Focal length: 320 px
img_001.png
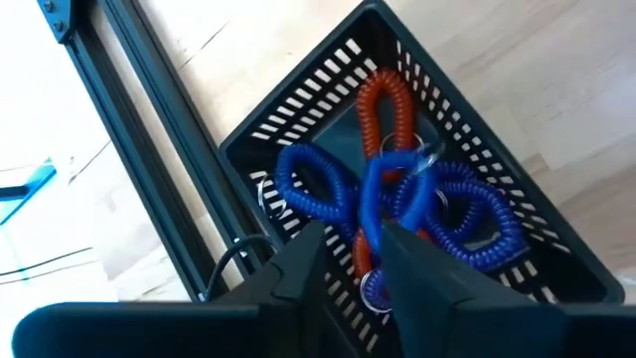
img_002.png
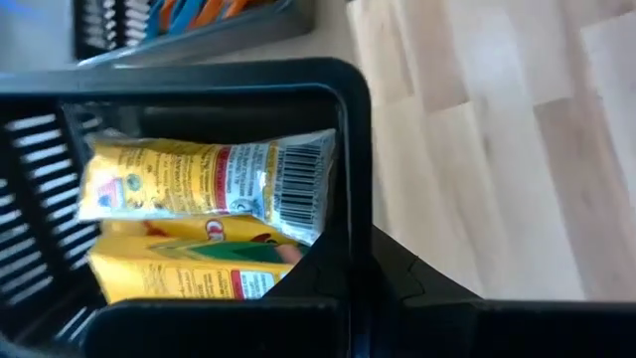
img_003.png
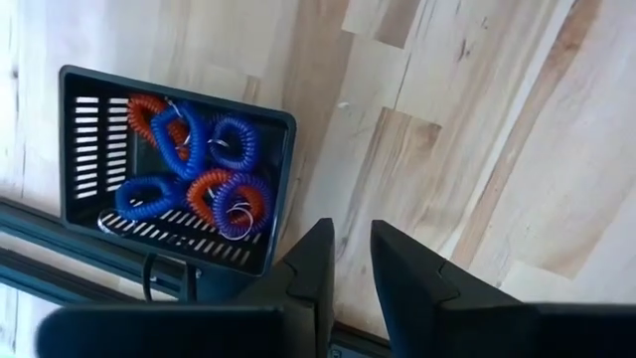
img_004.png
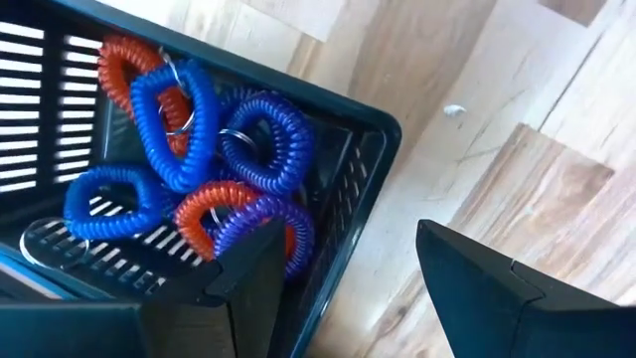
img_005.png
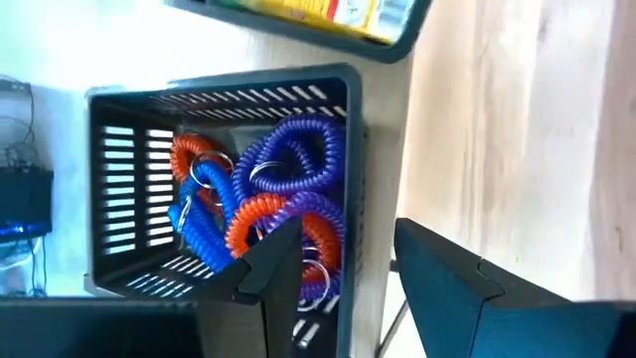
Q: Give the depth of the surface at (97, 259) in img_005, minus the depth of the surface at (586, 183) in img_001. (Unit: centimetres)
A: 2.6
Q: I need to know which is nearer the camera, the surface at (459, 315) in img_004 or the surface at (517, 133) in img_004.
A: surface at (459, 315) in img_004
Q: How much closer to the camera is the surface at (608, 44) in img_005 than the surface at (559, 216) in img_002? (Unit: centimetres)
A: 3.7
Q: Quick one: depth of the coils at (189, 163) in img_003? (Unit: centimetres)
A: 22.2
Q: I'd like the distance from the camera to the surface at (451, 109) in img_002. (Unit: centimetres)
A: 29.2
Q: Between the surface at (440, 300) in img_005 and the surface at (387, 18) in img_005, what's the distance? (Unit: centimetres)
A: 12.5
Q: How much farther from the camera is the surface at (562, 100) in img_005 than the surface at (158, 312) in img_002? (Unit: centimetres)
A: 20.1
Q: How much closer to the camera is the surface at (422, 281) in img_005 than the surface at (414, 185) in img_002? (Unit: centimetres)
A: 22.3
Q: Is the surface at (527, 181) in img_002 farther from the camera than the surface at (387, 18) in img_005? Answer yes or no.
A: yes
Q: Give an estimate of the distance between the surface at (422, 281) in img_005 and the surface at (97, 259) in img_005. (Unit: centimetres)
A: 18.8
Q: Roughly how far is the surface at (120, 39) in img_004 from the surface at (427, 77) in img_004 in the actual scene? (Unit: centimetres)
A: 14.1
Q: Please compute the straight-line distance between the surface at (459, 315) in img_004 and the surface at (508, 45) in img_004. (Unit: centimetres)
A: 10.8
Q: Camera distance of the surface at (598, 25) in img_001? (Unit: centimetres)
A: 15.2
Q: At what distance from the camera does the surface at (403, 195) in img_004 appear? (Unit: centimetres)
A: 15.3
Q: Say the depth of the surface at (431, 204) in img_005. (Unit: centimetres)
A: 28.4
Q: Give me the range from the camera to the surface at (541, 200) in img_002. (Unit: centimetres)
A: 26.4
